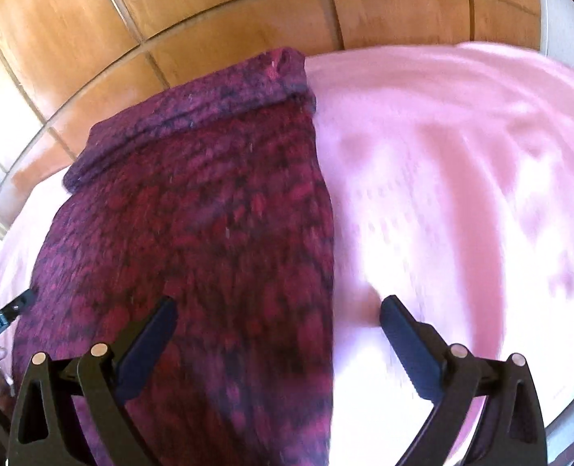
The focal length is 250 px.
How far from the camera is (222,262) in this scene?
0.433ft

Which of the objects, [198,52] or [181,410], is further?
[198,52]

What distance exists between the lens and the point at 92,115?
428 millimetres

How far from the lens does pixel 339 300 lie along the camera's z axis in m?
0.116

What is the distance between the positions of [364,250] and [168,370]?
4.65 inches

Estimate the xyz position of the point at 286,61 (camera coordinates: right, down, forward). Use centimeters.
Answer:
(0.2, -17.8, 21.5)

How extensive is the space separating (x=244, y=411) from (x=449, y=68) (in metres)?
0.442

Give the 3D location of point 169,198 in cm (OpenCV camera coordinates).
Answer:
(-9.2, -2.7, 18.0)

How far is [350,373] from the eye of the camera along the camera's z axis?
3.69 inches

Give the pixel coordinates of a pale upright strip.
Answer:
(562, 2)

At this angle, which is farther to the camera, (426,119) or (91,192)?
(91,192)

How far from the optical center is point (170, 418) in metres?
0.083

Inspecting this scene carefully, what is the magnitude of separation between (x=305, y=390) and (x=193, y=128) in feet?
0.799

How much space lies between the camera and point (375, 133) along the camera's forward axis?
188 mm

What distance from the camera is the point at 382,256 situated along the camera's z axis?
122 millimetres

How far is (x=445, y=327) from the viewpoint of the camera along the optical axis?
0.093 metres

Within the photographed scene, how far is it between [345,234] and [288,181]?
0.153 ft
